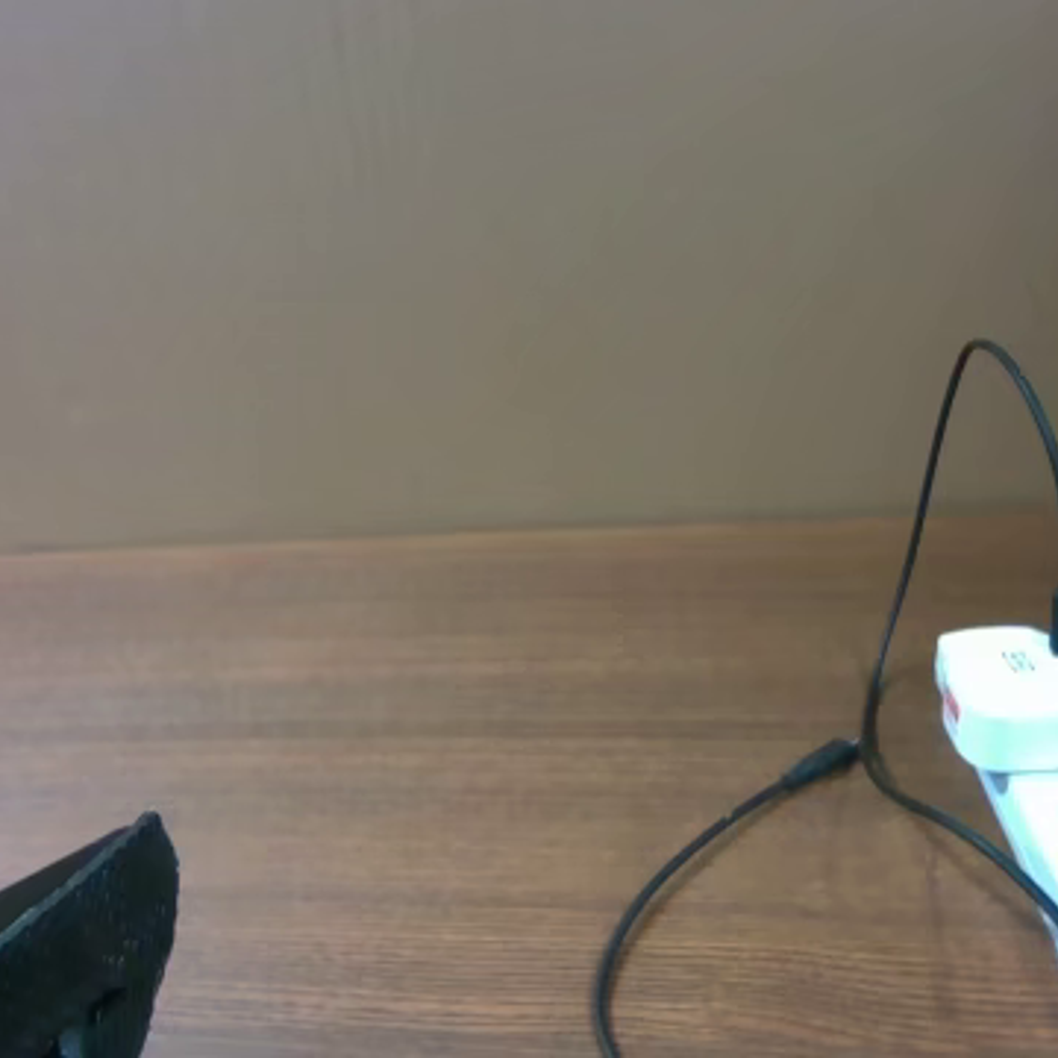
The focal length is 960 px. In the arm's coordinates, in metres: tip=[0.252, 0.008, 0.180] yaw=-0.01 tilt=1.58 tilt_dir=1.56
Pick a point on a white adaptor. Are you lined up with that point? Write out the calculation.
White adaptor: at (1044, 715)
Going straight down, the gripper lands: below the image
Error right in the image ≈ 0.132 m
Error up in the image ≈ 0.204 m
Image right, in the arm's axes = (cos(yaw), sin(yaw)) = (cos(-0.01), sin(-0.01)) = (1.000, -0.010)
Image up, in the arm's axes = (-sin(yaw), cos(yaw)) = (0.010, 1.000)
Move = error right × image right + error up × image up = 0.132 × (1.000, -0.010) + 0.204 × (0.010, 1.000) = (0.134, 0.203) m
Target = tip + move = (0.252, 0.008) + (0.134, 0.203) = (0.386, 0.211) m
Distance to move = √(0.134² + 0.203²) = 0.243 m
Lined up (within 0.02 m)? 0.243 ≥ 0.02, so no
